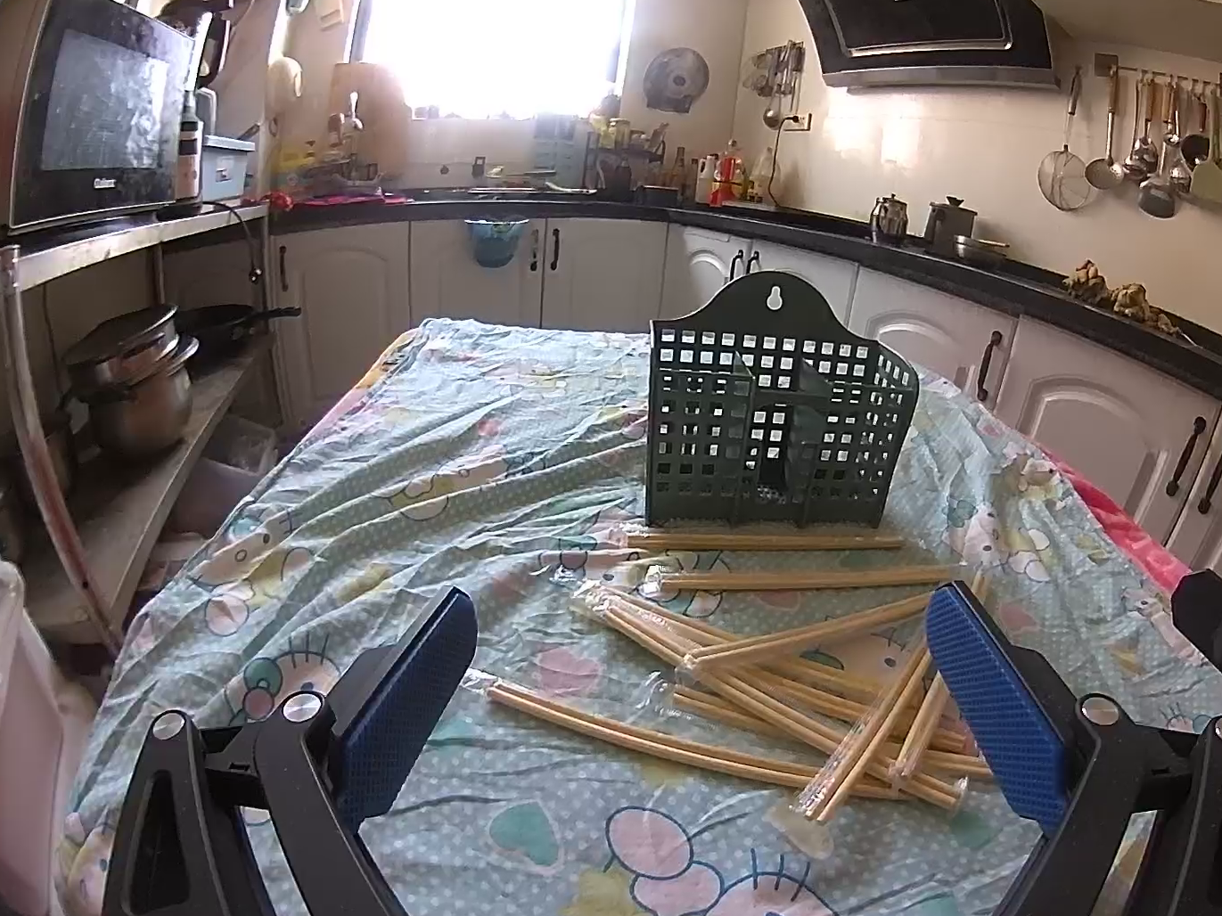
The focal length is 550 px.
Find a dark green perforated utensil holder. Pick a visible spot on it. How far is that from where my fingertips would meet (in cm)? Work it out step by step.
Where the fingertips would meet: pixel (691, 588), depth ~ 13.1 cm
Dark green perforated utensil holder: pixel (780, 414), depth ~ 34.5 cm
Forward = object depth - fingertip depth = 34.5 - 13.1 = 21.4 cm
Right of the fingertips ~ 5.6 cm
Down from the fingertips ~ -5.4 cm
Total distance = sqrt(forward**2 + right**2 + down**2) = sqrt(21.4**2 + 5.6**2 + (-5.4)**2) = 22.8 cm
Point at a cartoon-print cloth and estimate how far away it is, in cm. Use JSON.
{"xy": [602, 881], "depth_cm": 14.9}
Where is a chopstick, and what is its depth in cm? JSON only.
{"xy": [641, 539], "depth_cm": 34.3}
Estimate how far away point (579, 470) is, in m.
0.406
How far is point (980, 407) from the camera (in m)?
0.644
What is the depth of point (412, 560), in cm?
29.3
